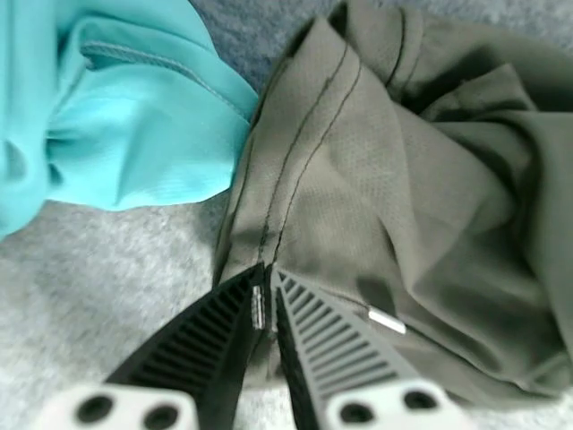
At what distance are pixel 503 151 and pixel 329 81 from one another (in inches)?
2.59

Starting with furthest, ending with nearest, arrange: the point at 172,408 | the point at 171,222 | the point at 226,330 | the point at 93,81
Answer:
the point at 171,222 > the point at 93,81 > the point at 226,330 > the point at 172,408

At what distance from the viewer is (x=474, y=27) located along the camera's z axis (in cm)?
13.6

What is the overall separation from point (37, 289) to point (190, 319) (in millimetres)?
135

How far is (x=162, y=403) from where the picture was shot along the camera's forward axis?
0.071m

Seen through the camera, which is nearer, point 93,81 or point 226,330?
point 226,330

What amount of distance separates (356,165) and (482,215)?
5.4 centimetres

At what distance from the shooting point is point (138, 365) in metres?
0.082

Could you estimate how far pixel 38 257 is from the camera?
7.38 inches

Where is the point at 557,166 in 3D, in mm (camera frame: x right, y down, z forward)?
(88, -14, 130)

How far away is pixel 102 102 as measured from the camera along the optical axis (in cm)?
13.6

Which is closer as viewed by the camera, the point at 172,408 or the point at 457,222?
the point at 172,408

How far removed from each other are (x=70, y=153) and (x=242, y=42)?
2.82 inches

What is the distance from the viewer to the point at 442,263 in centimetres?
15.7

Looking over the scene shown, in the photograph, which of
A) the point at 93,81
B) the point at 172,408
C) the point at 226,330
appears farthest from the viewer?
the point at 93,81

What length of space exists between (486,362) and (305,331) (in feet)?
0.366

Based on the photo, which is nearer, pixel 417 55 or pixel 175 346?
pixel 175 346

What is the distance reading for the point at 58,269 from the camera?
19.0cm

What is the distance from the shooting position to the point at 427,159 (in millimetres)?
140

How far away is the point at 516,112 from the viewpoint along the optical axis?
0.136 m

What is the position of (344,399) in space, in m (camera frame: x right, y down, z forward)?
(0.011, 0.033, 0.072)

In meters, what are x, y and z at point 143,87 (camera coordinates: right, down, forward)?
(-0.045, -0.041, 0.135)

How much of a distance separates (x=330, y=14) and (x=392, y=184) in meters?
0.062
